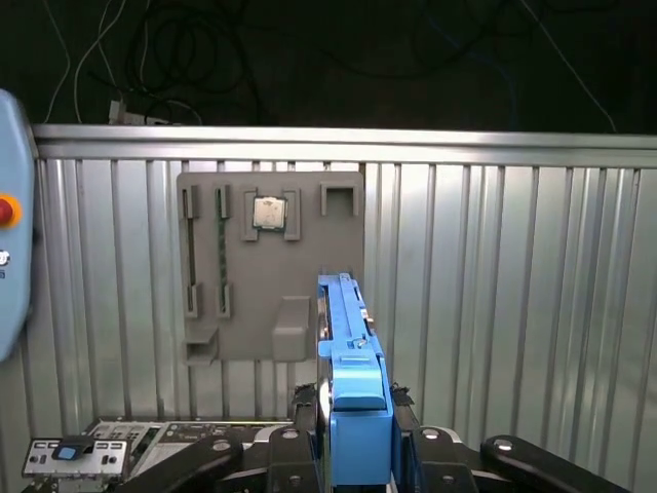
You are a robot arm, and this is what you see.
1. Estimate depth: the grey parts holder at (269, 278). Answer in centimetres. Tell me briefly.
The camera sees the grey parts holder at (269, 278) at a depth of 46.2 cm.
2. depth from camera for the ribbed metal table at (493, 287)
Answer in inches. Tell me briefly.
The z-distance from the camera to the ribbed metal table at (493, 287) is 18.7 in.
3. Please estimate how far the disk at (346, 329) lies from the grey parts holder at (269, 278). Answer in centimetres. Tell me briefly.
The disk at (346, 329) and the grey parts holder at (269, 278) are 29.2 cm apart.
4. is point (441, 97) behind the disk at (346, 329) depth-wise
yes
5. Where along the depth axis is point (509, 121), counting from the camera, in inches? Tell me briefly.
The range from the camera to point (509, 121) is 49.0 in.
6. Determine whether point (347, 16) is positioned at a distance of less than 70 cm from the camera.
no
